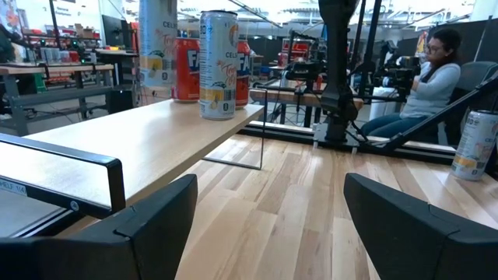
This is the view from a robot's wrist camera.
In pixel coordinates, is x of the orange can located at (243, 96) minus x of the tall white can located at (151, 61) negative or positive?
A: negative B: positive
B
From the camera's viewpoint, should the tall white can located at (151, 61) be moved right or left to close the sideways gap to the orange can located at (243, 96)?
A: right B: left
A
